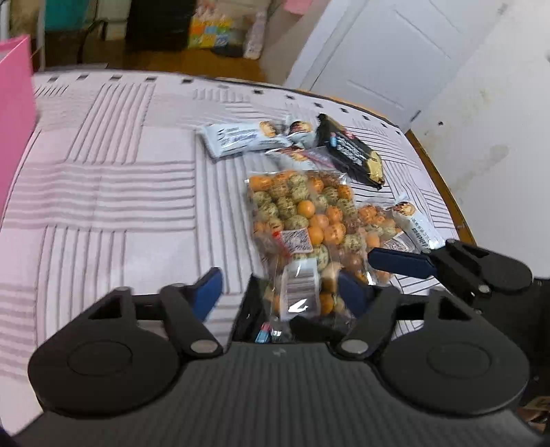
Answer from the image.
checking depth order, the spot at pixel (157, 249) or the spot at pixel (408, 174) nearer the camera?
That's the spot at pixel (157, 249).

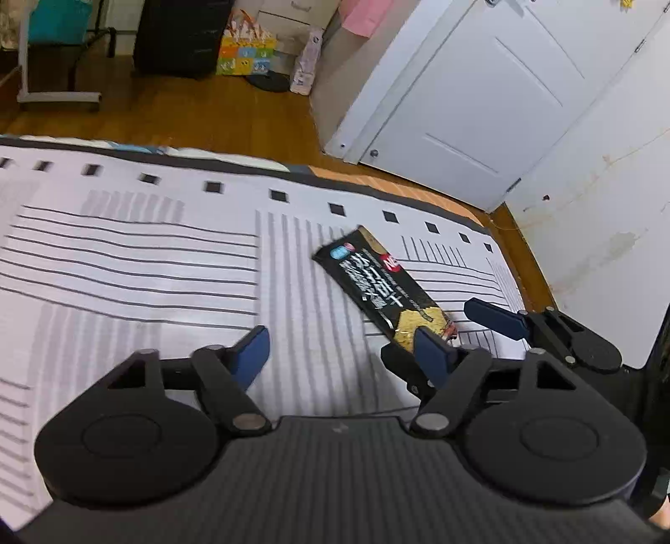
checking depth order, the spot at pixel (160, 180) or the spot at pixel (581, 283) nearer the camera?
That's the spot at pixel (160, 180).

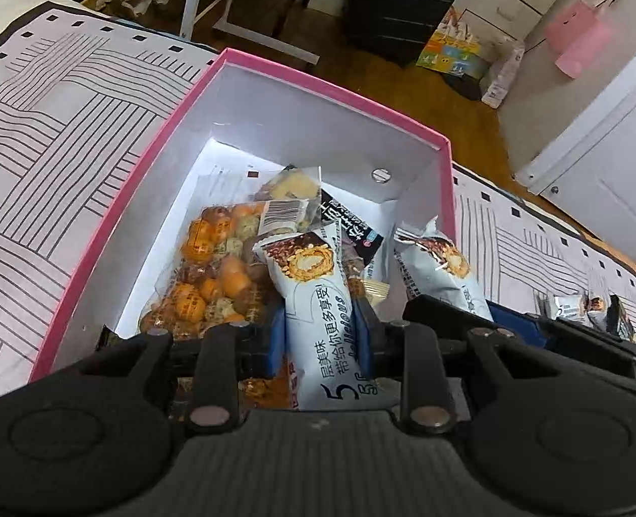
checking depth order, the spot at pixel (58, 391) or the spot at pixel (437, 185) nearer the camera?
That's the spot at pixel (58, 391).

